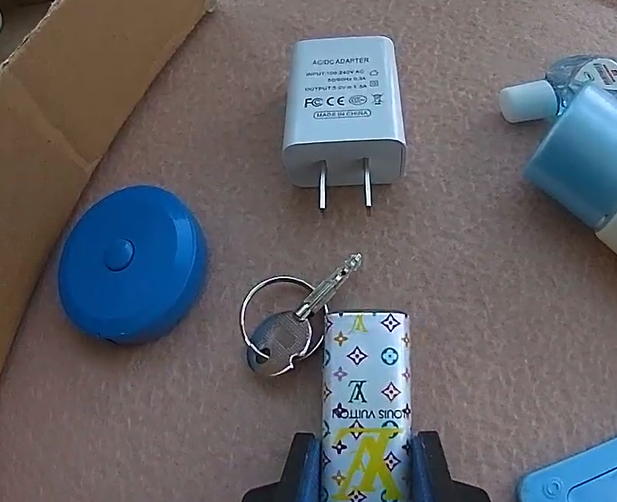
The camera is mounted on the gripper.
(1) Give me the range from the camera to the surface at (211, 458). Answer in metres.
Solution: 0.124 m
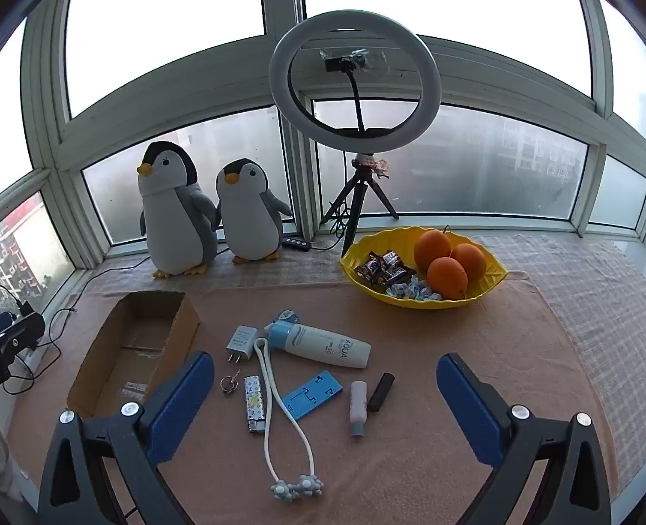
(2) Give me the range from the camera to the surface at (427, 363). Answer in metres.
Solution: 0.329 m
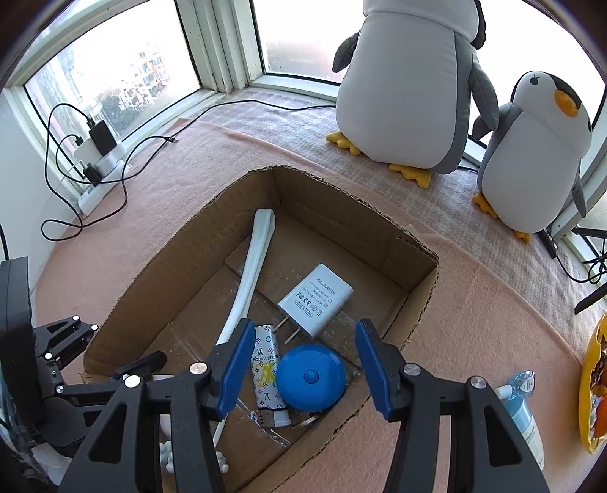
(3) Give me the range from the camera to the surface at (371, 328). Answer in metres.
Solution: 0.105 m
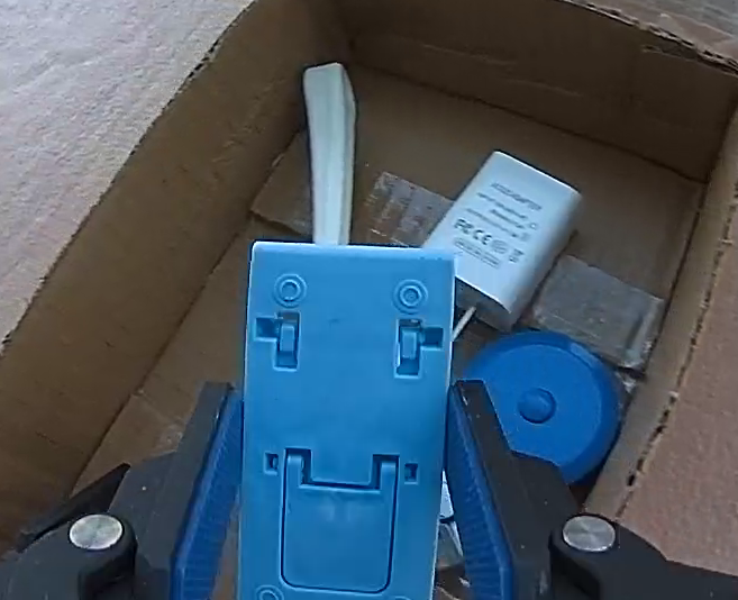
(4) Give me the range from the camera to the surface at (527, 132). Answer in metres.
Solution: 0.250 m
